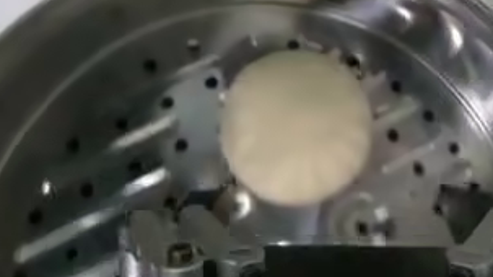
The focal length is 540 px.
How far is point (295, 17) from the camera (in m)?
0.294
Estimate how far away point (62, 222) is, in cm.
24.9
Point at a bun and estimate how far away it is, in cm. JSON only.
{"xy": [292, 129], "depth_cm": 24.3}
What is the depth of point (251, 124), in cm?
24.6
